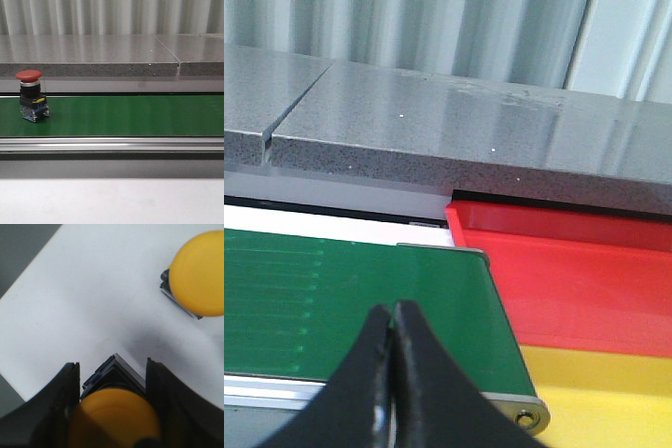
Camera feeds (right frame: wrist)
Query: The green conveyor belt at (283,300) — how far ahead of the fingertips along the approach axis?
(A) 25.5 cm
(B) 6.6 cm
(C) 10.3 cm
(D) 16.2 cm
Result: (D) 16.2 cm
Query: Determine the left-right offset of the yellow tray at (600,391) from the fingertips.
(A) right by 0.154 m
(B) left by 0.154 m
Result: (A) right by 0.154 m
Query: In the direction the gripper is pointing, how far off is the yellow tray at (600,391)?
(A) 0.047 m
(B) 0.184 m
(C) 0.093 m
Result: (B) 0.184 m
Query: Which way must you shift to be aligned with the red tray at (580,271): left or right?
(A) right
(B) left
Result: (A) right
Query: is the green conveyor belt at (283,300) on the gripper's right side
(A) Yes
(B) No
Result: (B) No
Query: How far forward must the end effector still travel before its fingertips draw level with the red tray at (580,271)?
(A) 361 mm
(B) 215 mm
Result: (A) 361 mm
